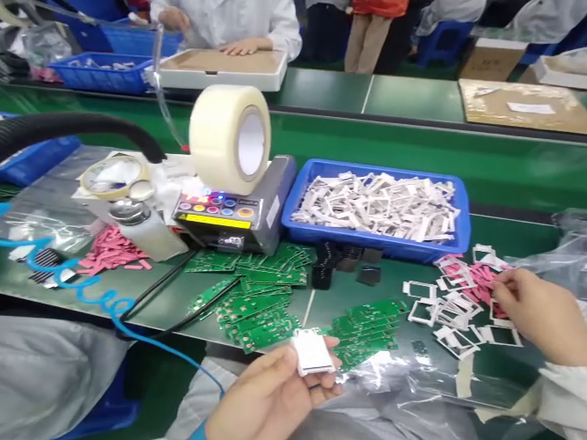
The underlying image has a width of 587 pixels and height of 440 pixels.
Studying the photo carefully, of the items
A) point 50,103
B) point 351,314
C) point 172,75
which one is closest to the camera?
point 351,314

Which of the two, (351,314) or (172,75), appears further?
(172,75)

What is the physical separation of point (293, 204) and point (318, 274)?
13.9cm

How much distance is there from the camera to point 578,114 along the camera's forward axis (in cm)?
73.4

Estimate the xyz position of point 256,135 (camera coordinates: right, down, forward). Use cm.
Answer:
(-4.0, -12.0, 30.4)

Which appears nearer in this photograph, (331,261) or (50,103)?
(331,261)

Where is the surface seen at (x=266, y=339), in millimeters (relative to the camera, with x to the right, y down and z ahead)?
(-33, 198, 327)

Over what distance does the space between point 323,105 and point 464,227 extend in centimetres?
158.1

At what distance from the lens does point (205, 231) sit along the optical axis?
13.72 inches

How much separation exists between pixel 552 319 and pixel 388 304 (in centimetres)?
16.2

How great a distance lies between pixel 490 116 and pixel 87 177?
2.928 ft

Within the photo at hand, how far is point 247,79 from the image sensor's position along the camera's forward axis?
69.6 cm

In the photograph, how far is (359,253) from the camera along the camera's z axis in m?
0.395

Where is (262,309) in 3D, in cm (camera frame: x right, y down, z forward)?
(-4.0, 15.4, 34.6)

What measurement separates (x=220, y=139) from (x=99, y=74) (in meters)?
0.827

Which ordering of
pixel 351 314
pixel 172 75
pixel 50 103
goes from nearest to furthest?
pixel 351 314 → pixel 172 75 → pixel 50 103

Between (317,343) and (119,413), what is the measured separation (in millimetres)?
1052

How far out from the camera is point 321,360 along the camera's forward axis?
0.210 m

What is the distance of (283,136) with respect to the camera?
0.899 meters

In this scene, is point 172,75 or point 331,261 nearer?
point 331,261

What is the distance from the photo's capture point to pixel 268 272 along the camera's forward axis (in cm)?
37.2

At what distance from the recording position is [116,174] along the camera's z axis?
374 mm

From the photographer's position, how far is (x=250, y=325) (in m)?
0.334
